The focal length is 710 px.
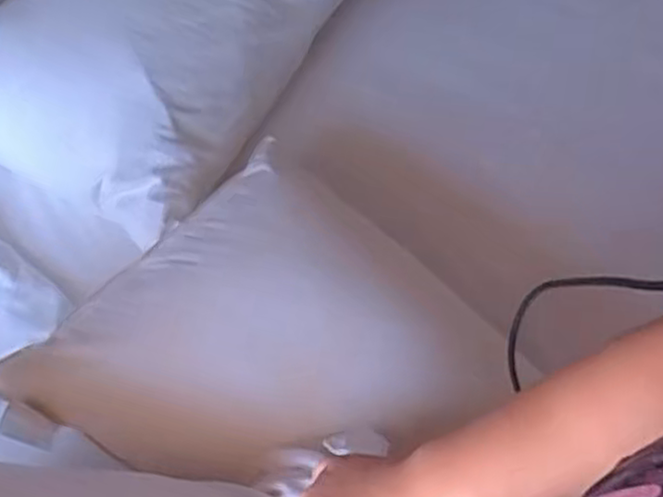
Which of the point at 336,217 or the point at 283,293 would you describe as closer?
the point at 283,293

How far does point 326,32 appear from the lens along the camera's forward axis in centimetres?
116.3

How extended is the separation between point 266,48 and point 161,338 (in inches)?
17.41

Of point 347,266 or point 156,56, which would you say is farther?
point 156,56

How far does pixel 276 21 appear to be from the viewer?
95.7cm

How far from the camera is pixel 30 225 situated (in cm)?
93.4

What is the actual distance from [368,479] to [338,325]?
0.27 metres

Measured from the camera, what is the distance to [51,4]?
857mm

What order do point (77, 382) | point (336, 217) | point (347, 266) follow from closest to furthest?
point (77, 382)
point (347, 266)
point (336, 217)

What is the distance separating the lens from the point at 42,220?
3.068 ft

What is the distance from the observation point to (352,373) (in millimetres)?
711

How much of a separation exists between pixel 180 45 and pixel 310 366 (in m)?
0.44

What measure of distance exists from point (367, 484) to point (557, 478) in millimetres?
116

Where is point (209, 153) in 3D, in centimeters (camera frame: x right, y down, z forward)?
(-15.8, -12.3, 90.5)

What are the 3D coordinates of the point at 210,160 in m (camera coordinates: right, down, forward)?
(-0.157, -0.114, 0.909)

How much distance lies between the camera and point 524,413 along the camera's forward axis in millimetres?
433

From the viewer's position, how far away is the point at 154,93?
83.9cm

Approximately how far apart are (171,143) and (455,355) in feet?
1.35

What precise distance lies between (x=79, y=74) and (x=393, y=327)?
1.570 ft

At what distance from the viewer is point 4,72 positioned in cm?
83.7

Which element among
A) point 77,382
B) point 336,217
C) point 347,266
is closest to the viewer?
point 77,382

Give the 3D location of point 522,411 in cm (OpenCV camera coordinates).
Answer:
(11.2, 9.5, 43.5)

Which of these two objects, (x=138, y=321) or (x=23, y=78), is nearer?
(x=138, y=321)
